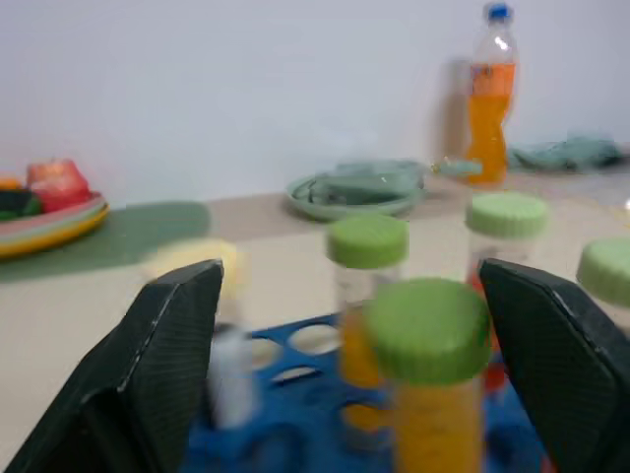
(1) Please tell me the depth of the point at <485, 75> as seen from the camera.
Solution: 0.556 meters
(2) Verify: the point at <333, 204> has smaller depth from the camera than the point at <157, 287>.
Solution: nope
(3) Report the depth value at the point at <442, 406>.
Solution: 0.102 meters
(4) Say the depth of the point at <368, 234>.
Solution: 0.155 meters
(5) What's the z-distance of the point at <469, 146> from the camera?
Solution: 0.615 meters
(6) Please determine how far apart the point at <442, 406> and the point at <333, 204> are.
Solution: 0.430 meters
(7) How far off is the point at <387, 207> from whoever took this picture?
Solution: 0.490 meters
